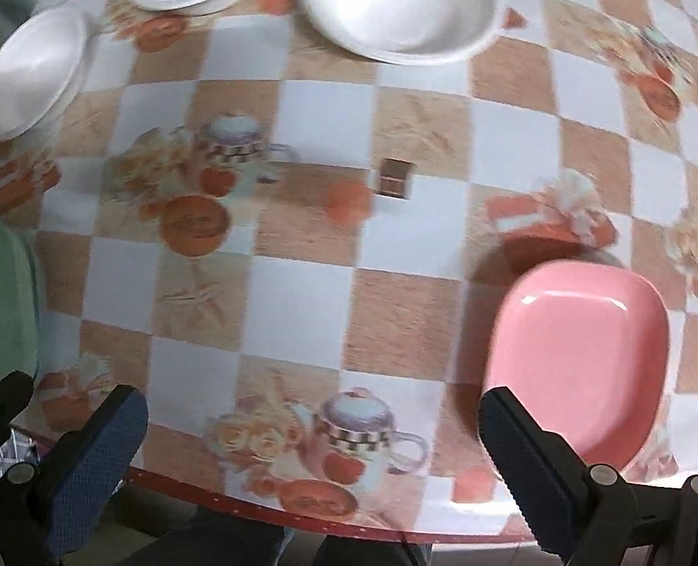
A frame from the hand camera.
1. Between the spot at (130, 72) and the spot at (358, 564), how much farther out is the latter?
The spot at (358, 564) is 7.6 centimeters farther back.
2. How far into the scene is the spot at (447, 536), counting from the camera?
About 23.5 centimeters from the camera.
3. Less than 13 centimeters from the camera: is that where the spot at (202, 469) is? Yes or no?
No.
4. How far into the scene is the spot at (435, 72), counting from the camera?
The depth is 23.9 centimeters.
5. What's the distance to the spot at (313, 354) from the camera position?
Roughly 24.2 centimeters from the viewpoint.
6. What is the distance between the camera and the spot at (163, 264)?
I'd say 24.7 centimeters.
